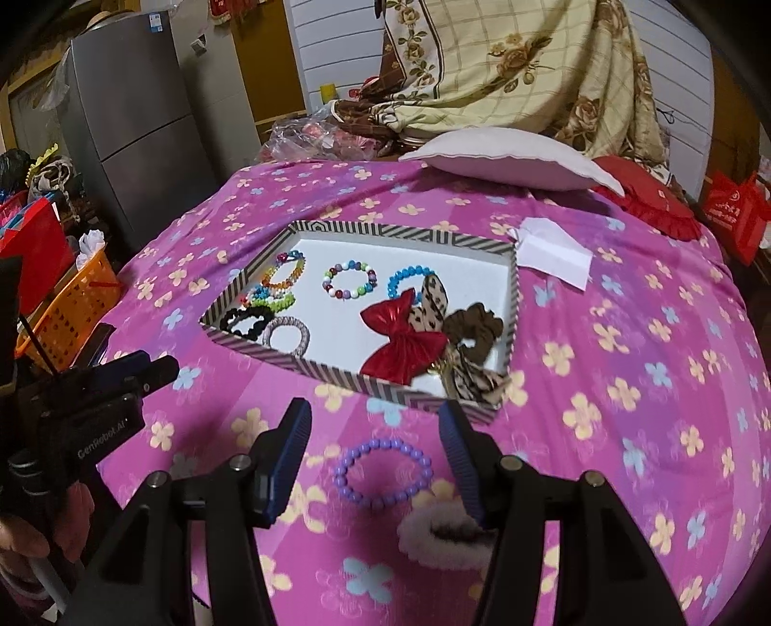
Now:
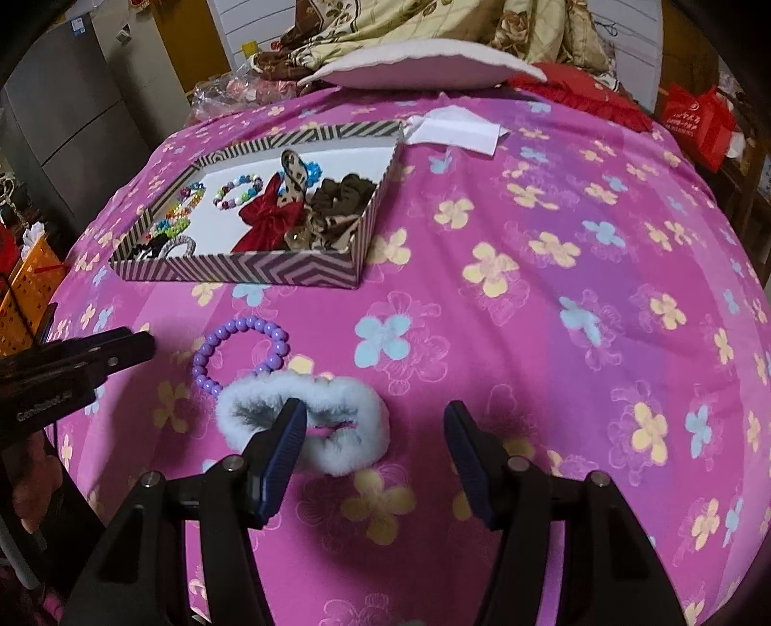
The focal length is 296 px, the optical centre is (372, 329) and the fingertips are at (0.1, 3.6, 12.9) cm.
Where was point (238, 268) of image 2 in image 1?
[374, 387]
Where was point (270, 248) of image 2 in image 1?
[411, 375]
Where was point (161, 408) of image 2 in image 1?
[291, 506]
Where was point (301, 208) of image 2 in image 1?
[444, 341]
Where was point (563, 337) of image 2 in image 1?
[622, 472]
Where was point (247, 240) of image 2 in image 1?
[383, 359]
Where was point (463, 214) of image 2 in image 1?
[566, 361]
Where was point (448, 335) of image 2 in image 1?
[551, 470]
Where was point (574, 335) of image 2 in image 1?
[628, 471]
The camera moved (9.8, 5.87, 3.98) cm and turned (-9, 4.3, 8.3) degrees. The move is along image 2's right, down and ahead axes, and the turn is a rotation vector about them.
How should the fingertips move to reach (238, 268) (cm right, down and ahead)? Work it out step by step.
Match in image 1: (374, 387)
Lens distortion: too large to triangulate
Estimated depth: about 20.4 cm
Right of the camera: about -10.1 cm
Down from the camera: about -4.6 cm
Offset = (right, down, depth) - fingertips = (-10.1, -4.6, 20.4) - (0.1, 3.6, 12.9) = (-10.2, -8.2, 7.5) cm
Between the fingers? no
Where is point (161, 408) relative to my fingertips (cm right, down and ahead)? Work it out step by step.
Match in image 1: (291, 506)
Lens distortion: too large to triangulate
Estimated depth: about 17.8 cm
Right of the camera: about -16.2 cm
Down from the camera: about 6.1 cm
Offset = (right, down, depth) - fingertips = (-16.2, 6.1, 17.8) - (0.1, 3.6, 12.9) = (-16.3, 2.5, 4.9) cm
Between the fingers? no
